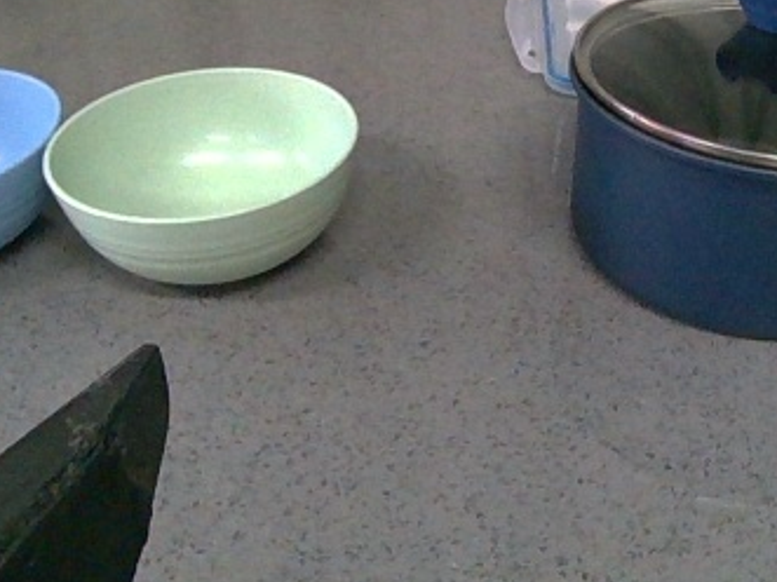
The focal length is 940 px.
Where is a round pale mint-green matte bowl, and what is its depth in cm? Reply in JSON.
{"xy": [203, 172], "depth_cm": 46.4}
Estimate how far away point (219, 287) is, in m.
0.408
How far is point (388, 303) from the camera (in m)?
0.399
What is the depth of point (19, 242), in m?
0.435
